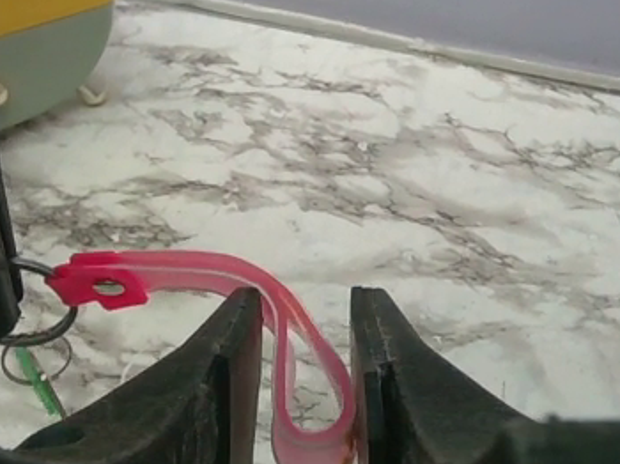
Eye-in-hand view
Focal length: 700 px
Tell me the distance from the camera to the spot at (300, 108). Tell me briefly. Roughly 60 cm.
Quick one: depth of the spot at (66, 224)? Tell me briefly. About 52 cm.
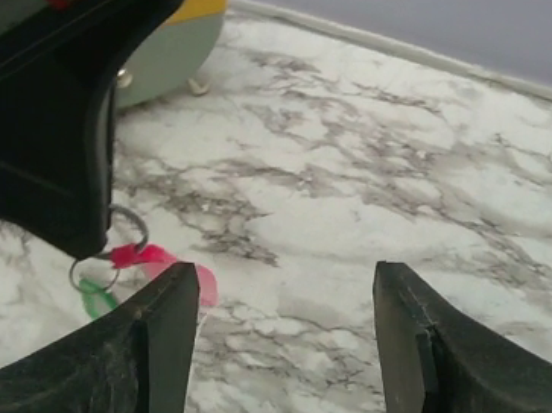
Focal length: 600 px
Tell me the distance from the camera to the spot at (168, 340). Tell me briefly. Roughly 11 cm.
Quick one: depth of the spot at (318, 397)? Tell me briefly. About 39 cm.
